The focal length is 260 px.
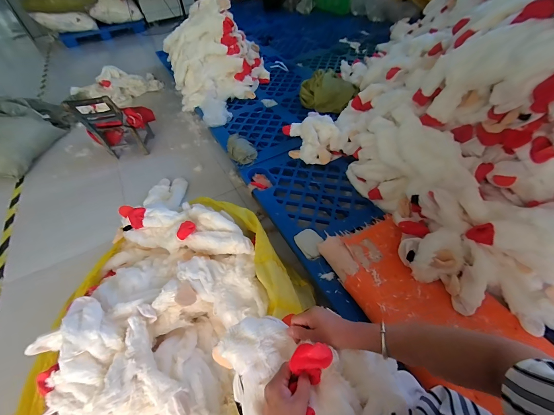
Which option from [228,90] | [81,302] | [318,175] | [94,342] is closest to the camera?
[94,342]

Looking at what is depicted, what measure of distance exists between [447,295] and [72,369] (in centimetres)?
113.8

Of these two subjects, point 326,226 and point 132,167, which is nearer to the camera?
point 326,226

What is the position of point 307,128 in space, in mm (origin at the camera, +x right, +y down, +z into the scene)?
(170, -436, 1435)

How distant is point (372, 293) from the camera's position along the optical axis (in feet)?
2.819

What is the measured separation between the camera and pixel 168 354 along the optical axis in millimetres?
821

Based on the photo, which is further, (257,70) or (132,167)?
(257,70)

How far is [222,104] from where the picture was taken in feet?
5.992

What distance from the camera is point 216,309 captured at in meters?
0.891

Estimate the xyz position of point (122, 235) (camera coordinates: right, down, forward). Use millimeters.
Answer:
(-647, 117, 1090)

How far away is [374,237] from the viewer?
1.049 m

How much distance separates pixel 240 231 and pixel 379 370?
2.203 ft

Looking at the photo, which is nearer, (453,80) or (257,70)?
(453,80)

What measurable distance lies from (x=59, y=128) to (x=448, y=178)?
8.616 ft

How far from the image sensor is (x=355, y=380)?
0.473 meters

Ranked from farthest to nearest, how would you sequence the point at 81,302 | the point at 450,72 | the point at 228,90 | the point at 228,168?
the point at 228,90 → the point at 228,168 → the point at 450,72 → the point at 81,302

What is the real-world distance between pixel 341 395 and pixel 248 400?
0.526 feet

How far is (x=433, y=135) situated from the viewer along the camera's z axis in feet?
3.333

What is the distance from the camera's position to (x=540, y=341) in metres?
0.732

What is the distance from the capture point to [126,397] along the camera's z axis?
69.7 cm

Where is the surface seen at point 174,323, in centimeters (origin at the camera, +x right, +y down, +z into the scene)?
(-34.0, 38.7, 86.5)

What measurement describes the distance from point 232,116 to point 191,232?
111.6 cm

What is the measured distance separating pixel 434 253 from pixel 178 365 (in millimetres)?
879
